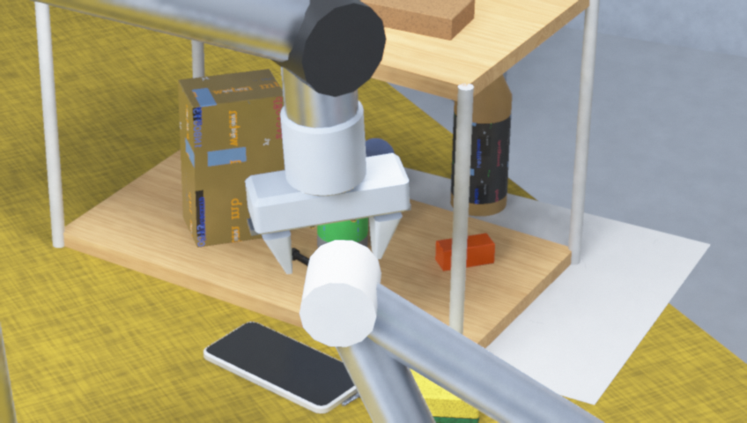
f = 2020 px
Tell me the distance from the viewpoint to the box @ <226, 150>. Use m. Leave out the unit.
2.03
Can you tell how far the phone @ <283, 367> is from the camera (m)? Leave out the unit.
1.90
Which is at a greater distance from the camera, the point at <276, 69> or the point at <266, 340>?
point at <276, 69>
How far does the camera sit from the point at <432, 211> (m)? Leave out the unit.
2.15
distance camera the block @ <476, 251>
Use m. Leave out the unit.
2.04
